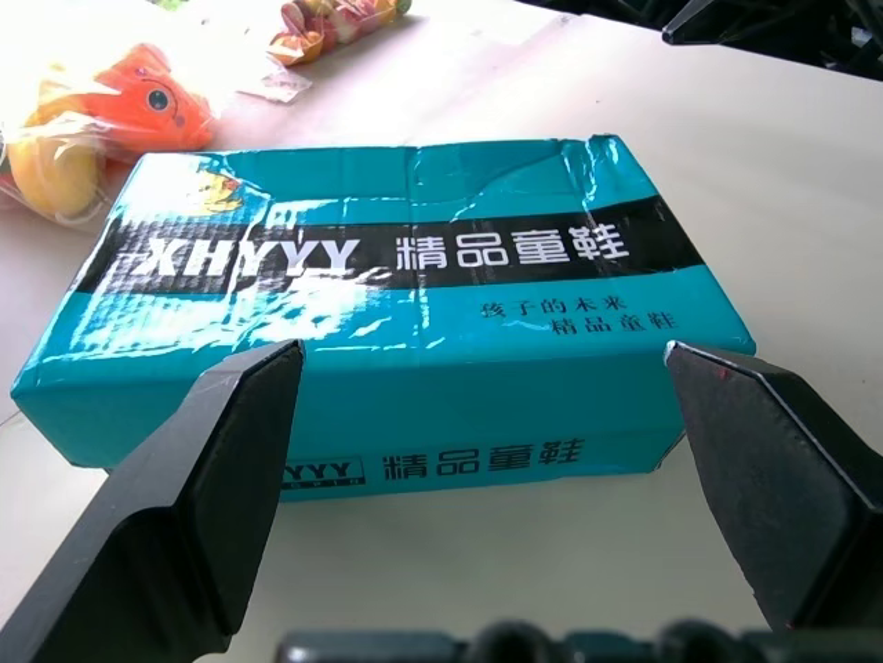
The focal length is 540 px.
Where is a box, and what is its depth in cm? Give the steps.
Pixel: (415, 316)
Opposite edges: (42, 336), (731, 305)
Apparent span = sqrt((731 - 42)^2 + (336 - 305)^2) = 690 px
Physical span: about 20.9 cm
Depth = focal length * physical span / apparent span = 540 * 20.9 / 690 = 16.4 cm
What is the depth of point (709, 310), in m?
0.168
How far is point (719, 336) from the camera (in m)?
0.160
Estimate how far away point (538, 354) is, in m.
0.155
